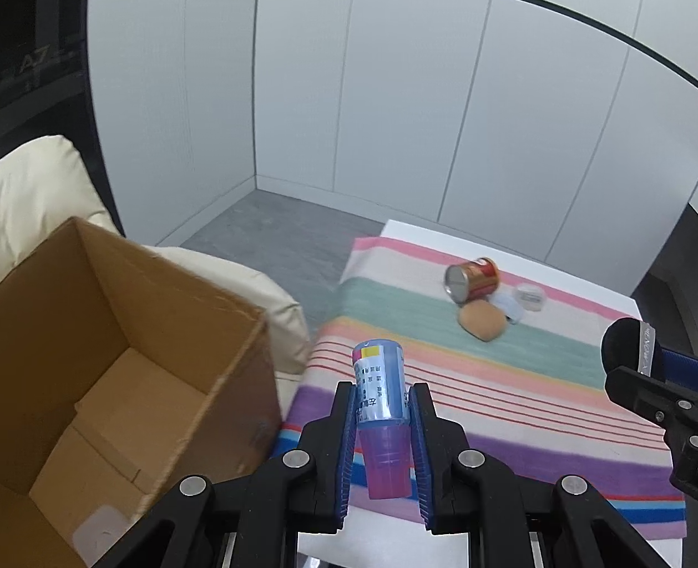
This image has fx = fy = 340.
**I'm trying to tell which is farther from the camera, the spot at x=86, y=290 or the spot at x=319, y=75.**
the spot at x=319, y=75

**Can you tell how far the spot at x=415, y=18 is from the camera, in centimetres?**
85.9 cm

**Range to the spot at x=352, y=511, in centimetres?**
26.1 cm

